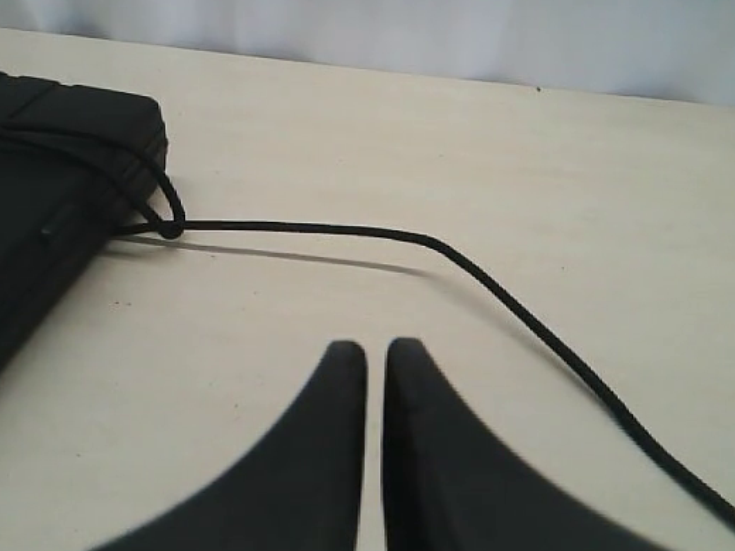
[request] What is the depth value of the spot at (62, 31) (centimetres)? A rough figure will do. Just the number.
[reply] 70
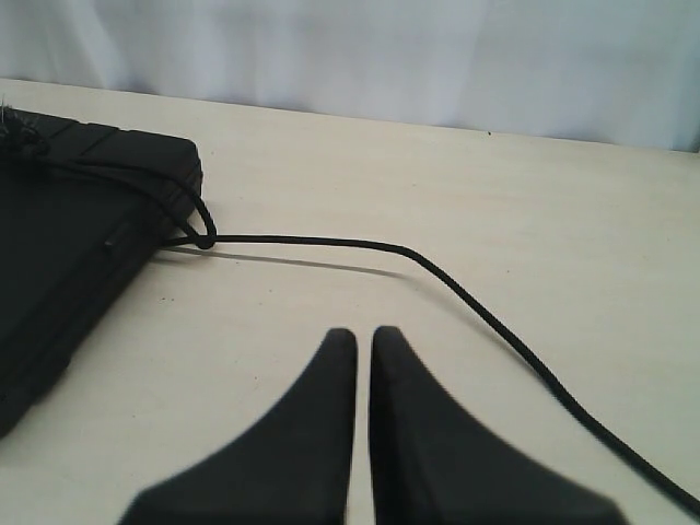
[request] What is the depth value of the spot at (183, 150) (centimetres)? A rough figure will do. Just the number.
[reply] 45
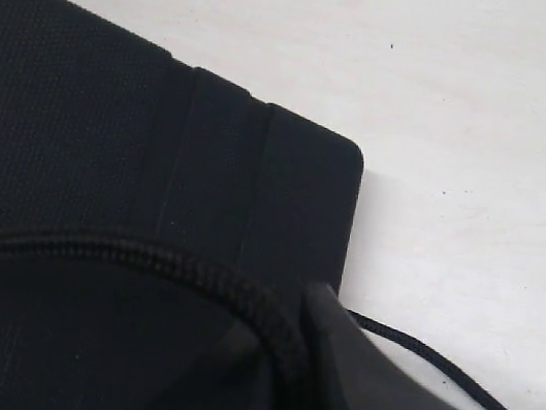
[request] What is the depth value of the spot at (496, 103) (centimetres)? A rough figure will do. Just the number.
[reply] 29
